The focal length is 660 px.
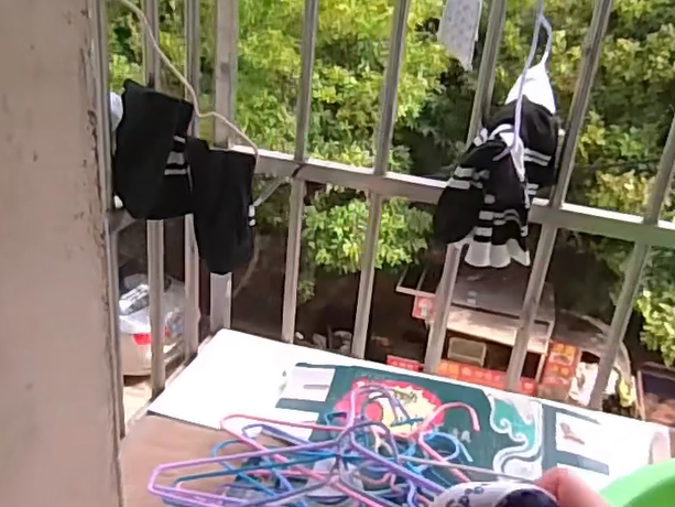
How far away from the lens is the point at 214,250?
760 millimetres

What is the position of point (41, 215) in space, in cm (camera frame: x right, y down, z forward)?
(-17.3, -2.2, 38.8)

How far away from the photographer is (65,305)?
431 millimetres

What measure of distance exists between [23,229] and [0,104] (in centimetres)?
7.2

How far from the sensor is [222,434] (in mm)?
839

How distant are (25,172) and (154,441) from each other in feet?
1.751

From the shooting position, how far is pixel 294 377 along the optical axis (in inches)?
36.76

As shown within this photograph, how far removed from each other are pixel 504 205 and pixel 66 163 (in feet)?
1.640

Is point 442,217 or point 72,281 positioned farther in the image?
point 442,217

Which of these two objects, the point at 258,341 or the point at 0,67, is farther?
the point at 258,341

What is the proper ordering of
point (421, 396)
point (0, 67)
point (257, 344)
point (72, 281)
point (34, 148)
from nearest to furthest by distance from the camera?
point (0, 67) → point (34, 148) → point (72, 281) → point (421, 396) → point (257, 344)

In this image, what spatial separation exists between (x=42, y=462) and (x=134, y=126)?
0.370 m

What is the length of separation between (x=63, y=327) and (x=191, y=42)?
1.581 ft

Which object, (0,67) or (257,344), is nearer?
(0,67)

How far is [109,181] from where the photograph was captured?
2.279 feet

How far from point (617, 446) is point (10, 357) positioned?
29.12 inches

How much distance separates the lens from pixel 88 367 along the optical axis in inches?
18.36

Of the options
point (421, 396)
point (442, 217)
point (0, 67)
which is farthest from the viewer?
point (421, 396)

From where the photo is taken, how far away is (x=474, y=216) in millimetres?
744

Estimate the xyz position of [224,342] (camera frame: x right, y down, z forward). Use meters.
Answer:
(-0.173, 0.136, 1.012)

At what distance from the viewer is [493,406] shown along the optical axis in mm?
871

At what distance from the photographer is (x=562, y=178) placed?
839 mm

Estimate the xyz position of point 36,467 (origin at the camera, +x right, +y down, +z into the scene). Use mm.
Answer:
(-196, 139, 431)
